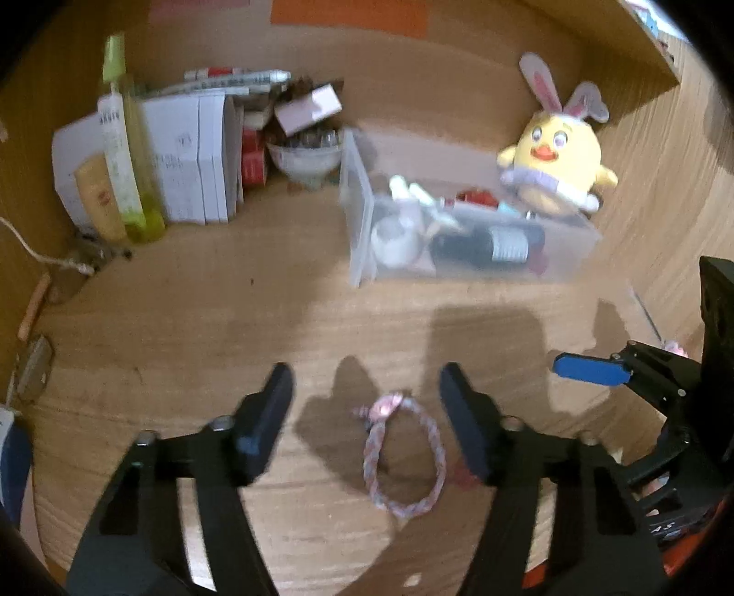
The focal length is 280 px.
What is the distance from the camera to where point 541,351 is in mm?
201

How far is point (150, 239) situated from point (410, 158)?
29.9 cm

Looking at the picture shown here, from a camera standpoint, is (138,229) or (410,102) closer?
(138,229)

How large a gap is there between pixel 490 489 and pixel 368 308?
0.152m

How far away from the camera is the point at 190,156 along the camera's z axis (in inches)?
7.65

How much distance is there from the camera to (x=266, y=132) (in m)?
0.272

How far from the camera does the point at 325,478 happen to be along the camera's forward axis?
0.125 meters

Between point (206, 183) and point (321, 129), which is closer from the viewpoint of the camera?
point (206, 183)

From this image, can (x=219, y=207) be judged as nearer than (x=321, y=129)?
Yes

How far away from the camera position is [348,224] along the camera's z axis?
0.863 feet

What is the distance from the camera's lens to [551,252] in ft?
0.741

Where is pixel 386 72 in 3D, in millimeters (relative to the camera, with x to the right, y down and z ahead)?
(28, -310, 298)

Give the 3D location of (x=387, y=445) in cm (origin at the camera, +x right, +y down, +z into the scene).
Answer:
(1.2, 8.3, 14.2)

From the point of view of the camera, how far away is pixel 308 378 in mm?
164

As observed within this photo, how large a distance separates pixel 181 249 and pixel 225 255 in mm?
52

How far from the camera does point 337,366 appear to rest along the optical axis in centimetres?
17.2

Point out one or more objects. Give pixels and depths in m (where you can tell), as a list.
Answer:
- braided pink hair tie (404, 458)
- clear plastic bin (362, 256)
- papers (183, 160): 0.196 m
- orange note (348, 14)
- desk (206, 321): 0.178 m
- dark bottle (491, 245): 0.211 m

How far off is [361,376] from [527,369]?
0.129 m
